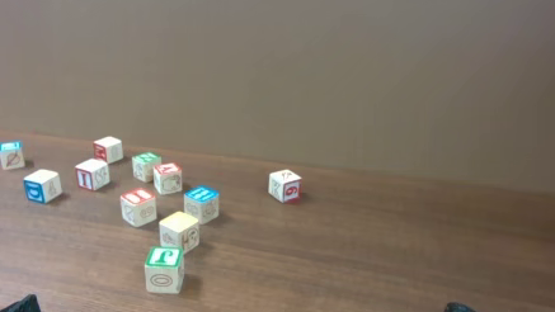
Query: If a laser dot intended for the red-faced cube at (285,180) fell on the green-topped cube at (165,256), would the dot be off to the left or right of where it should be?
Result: left
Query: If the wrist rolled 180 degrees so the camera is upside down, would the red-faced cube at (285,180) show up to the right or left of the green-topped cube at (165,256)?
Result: left
